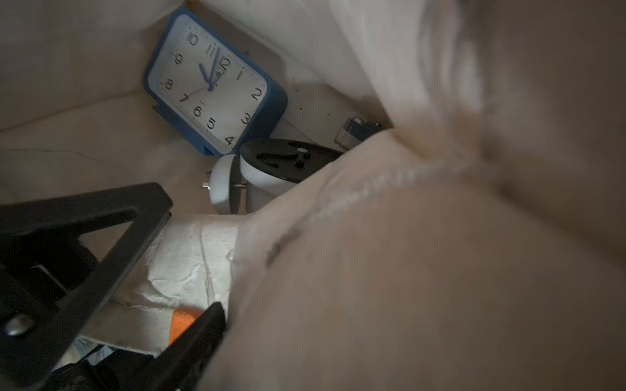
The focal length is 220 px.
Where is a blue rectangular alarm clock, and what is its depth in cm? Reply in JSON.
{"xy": [216, 87], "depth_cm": 24.5}
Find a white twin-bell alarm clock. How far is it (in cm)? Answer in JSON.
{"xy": [264, 183], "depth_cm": 14.6}
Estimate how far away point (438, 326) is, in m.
0.053
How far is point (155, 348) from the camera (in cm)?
12.3
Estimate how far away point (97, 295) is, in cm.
9.2
